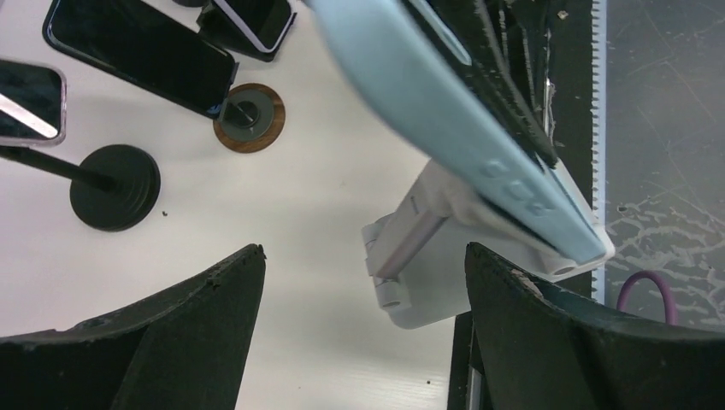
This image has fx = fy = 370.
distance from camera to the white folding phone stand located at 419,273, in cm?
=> 17.3 cm.
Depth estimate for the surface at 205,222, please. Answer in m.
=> 0.444 m.
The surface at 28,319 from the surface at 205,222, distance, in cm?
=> 24.2 cm.
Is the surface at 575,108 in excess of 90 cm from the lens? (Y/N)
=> N.
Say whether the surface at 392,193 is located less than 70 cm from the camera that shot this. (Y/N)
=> Y.
